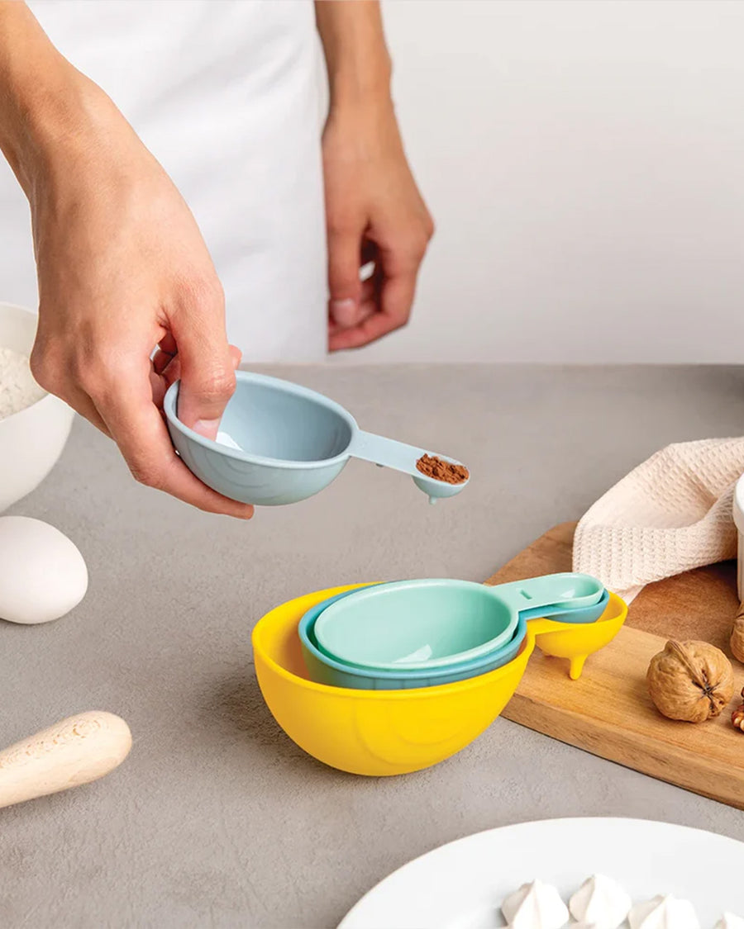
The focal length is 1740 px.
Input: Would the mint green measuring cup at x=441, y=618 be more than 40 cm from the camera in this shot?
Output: yes
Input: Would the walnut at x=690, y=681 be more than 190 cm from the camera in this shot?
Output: no
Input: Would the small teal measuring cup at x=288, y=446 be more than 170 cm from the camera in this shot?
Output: no
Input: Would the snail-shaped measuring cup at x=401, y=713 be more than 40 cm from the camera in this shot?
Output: yes
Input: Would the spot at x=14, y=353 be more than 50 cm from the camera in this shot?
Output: yes
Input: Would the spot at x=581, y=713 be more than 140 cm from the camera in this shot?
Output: no
